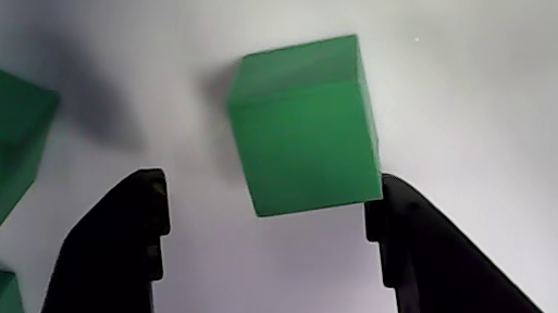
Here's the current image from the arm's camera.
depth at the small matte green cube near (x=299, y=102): 82 mm
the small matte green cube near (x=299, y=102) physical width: 19 mm
